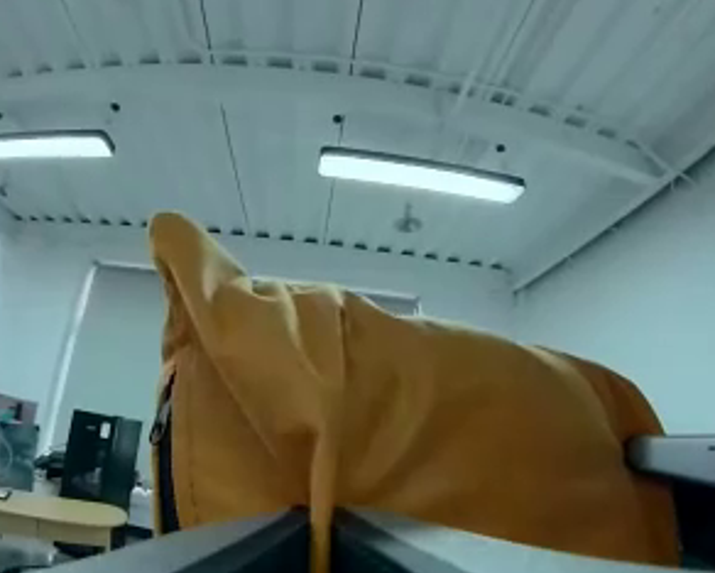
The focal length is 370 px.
Input: Check whether the distance from the camera to the surface at [118, 255] is below 4.8 m. (Y/N)
Output: Y.
Input: what is distance of the surface at [434, 162] to the camera
Measure in m.
Output: 2.02 m.
Input: Can you tell how far the surface at [184, 206] is from the camera? Measure in m.
Output: 3.12 m.
